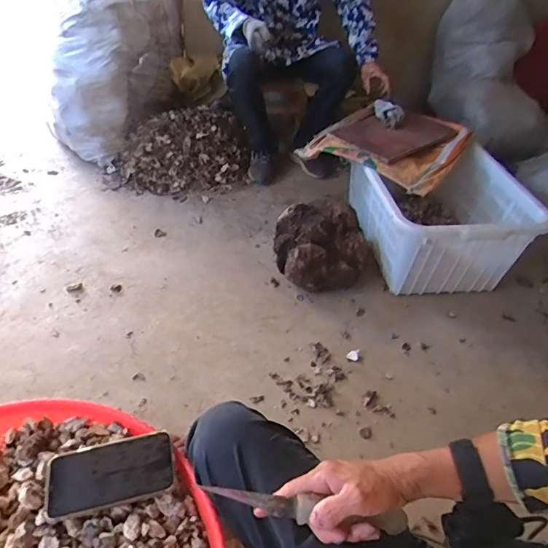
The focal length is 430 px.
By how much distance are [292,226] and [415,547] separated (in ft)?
2.898

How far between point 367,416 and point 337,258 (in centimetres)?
44.0

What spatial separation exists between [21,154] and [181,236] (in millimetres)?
878

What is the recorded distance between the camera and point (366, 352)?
3.658 ft

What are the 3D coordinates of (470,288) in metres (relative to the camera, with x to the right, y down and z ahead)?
(0.573, 0.044, 1.264)

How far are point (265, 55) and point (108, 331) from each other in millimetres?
1133

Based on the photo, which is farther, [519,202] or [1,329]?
[519,202]

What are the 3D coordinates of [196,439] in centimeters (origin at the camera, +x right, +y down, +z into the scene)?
(-9.1, 19.5, 50.9)

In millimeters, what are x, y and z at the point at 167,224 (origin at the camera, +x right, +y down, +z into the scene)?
(-363, -167, 1476)

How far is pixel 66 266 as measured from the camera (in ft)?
4.279

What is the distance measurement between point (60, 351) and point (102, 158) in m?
0.938

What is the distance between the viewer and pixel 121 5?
140.1 centimetres

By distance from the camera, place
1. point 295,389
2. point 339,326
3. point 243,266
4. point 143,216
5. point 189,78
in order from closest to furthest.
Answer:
point 295,389 < point 339,326 < point 243,266 < point 143,216 < point 189,78

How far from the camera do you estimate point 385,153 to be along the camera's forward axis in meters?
1.421

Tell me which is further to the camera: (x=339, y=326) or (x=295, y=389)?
(x=339, y=326)

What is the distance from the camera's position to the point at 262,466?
0.472 metres

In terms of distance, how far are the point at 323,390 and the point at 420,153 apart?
0.766 m

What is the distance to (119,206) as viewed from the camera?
1540 millimetres

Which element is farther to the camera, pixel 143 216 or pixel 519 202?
pixel 143 216

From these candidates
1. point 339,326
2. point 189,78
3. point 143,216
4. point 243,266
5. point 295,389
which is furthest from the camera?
point 189,78

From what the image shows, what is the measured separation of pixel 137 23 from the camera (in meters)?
1.491

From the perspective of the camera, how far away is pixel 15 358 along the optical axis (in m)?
1.050

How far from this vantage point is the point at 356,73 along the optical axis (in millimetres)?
1605
